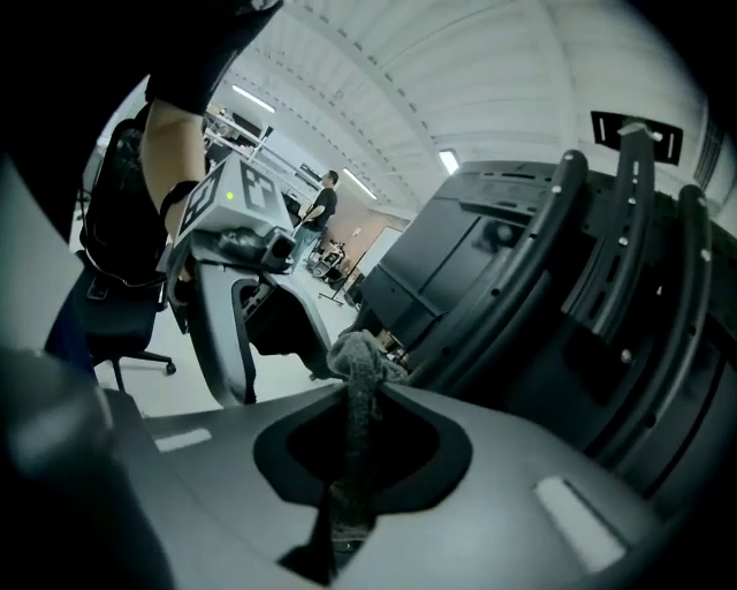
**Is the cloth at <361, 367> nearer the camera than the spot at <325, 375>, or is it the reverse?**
The cloth at <361, 367> is in front.

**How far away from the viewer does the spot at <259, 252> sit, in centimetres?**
About 12.6 cm.

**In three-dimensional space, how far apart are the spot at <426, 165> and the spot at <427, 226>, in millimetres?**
~2790 mm

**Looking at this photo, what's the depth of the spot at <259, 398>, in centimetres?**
104.4 cm from the camera.

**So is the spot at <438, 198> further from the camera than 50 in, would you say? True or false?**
false

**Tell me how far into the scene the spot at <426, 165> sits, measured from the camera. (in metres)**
Depth: 2.430 m.

